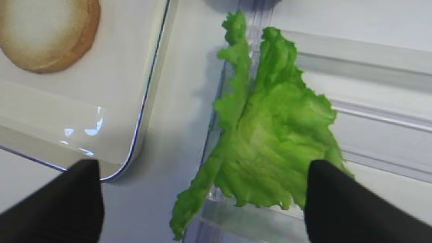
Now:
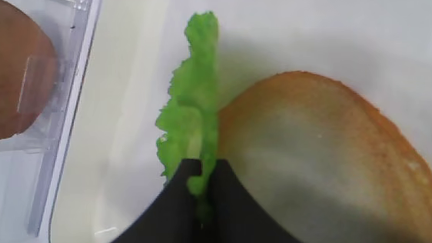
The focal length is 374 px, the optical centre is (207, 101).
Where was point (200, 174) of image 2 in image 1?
on the gripper
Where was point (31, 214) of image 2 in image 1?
out of view
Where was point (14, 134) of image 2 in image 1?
out of view
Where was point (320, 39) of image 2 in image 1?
out of view
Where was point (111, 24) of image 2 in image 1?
out of view
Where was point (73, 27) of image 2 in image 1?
out of view
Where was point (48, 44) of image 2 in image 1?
out of view
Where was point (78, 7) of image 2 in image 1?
out of view
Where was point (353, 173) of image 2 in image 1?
out of view
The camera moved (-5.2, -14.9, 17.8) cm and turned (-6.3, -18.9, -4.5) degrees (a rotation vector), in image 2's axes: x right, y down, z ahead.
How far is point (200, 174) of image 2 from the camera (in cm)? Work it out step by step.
Match in image 1: it moves with the camera, so can't triangulate
Depth ≈ 10.6 cm
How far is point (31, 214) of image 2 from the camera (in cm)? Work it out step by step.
Match in image 1: out of view, so can't triangulate
Depth ≈ 29.5 cm
